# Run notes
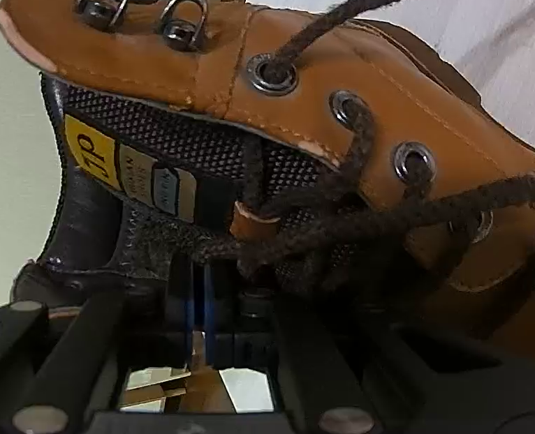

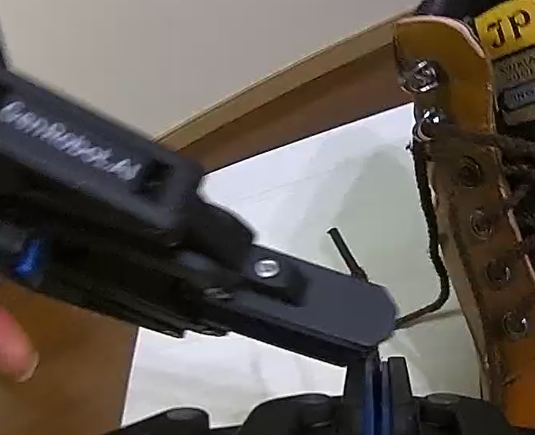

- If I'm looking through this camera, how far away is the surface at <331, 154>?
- 16.9 inches
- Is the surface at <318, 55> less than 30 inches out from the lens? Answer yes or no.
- no
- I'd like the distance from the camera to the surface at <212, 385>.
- 13.6 inches
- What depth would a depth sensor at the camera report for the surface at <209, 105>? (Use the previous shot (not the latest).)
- 3.3 inches
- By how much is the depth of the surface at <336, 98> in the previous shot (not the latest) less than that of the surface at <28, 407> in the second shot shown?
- 56.2 inches
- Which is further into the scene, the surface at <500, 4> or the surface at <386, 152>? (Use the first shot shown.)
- the surface at <500, 4>
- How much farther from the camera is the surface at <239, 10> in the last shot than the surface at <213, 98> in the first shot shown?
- 63.5 inches
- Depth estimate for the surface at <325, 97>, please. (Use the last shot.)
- 67.8 inches
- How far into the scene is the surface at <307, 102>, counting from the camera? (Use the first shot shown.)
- 3.4 inches
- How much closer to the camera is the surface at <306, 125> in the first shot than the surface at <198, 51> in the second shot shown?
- 66.5 inches
